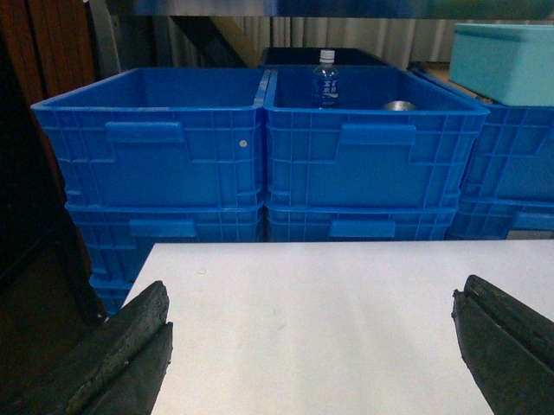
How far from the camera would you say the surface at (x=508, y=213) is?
about 58.9 cm
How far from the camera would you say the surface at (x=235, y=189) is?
about 52.5 cm
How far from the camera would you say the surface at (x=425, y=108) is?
about 66.7 cm
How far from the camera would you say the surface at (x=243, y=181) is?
about 52.1 cm
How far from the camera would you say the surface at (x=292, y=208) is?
about 54.5 cm
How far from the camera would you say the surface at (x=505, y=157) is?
about 54.7 cm
